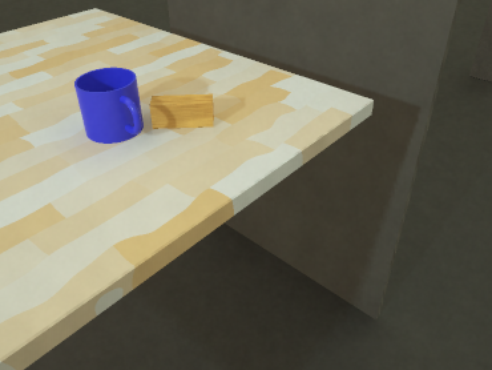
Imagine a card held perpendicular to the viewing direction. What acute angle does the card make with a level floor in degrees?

~52 degrees

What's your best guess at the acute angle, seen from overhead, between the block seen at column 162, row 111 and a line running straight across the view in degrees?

~3 degrees

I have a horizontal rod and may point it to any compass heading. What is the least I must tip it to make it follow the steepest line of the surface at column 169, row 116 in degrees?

~90 degrees

